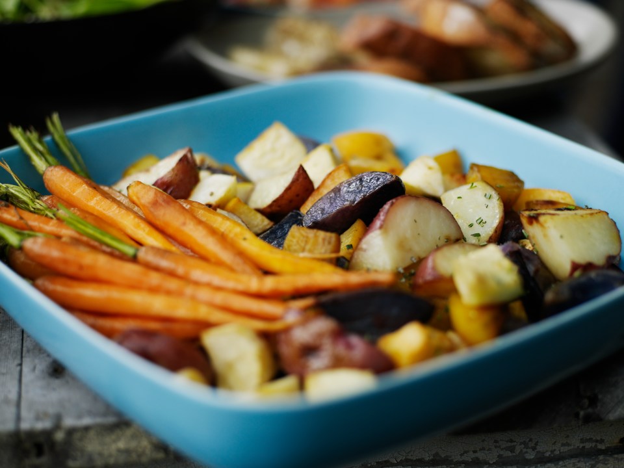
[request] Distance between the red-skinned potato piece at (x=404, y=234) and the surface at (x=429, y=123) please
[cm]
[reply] About 19.2 cm apart.
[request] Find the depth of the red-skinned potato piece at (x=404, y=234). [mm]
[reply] Roughly 479 mm from the viewpoint.
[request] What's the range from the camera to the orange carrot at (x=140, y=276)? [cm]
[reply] Depth: 44.8 cm.
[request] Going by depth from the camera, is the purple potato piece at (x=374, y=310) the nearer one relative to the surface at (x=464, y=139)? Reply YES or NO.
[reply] YES
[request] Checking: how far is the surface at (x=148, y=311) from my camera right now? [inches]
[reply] 17.2 in, roughly.
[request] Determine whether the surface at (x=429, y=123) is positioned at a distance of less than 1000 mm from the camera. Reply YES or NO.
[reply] YES
